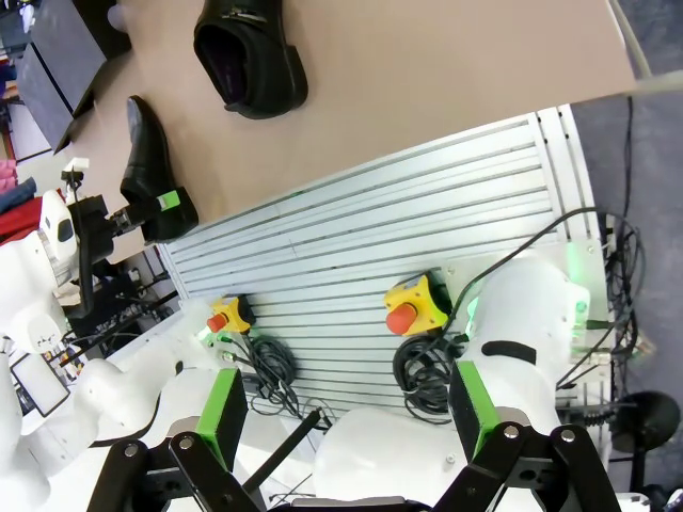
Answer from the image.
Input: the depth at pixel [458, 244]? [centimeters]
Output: 56.4
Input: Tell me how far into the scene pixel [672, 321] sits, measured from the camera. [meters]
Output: 1.000
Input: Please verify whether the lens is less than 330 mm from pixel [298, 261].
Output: No.
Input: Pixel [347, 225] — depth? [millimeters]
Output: 658
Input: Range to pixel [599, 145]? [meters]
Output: 0.959
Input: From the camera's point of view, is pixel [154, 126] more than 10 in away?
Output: Yes.
